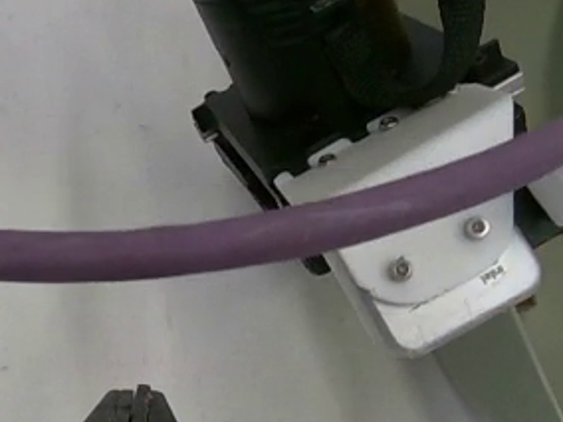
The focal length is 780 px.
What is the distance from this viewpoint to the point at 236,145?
0.263 metres

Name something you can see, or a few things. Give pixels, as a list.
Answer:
- purple cable (30, 254)

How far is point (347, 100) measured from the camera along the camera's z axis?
0.243 meters

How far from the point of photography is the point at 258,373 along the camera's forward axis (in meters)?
0.353

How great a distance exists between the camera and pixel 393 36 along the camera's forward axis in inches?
9.65

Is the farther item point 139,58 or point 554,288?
point 139,58

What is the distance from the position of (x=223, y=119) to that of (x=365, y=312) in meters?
0.108

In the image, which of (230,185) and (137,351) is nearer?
(137,351)

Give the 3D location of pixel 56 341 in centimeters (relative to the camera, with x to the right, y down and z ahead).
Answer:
(-10.1, 5.9, 33.8)

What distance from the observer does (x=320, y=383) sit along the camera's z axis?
357mm

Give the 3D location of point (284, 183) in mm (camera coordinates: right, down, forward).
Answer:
(0, -8, 233)

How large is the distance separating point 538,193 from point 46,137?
0.879 feet

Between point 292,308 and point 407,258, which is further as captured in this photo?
point 292,308

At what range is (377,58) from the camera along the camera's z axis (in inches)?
9.46

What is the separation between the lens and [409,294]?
7.38 inches

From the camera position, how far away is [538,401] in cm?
28.1

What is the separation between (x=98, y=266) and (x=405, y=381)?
0.947 feet

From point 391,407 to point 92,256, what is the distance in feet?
0.929
